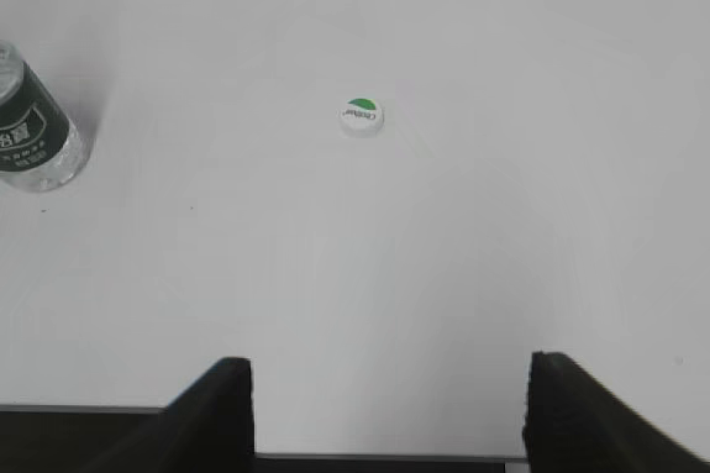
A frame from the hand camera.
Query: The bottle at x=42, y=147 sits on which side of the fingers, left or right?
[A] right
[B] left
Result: B
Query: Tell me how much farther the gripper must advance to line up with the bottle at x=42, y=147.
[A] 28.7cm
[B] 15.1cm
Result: A
